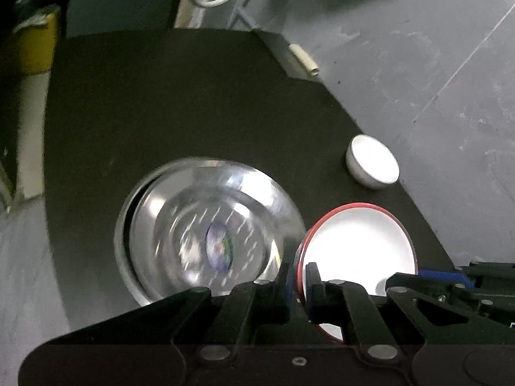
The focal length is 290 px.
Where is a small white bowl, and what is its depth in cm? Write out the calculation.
Location: (372, 161)
Edges: (347, 146), (396, 181)
Size in pixels = sqrt((396 - 347)^2 + (181 - 146)^2) = 60 px
Real size ≈ 8.4 cm
Depth = focal length * real size / size in pixels = 290 * 8.4 / 60 = 40.6 cm
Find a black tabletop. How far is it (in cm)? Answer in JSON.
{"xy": [180, 98], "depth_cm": 33.8}
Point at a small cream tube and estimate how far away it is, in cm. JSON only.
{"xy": [305, 59], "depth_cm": 51.8}
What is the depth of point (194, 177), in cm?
25.6
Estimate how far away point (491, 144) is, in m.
0.325
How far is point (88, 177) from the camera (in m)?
0.227
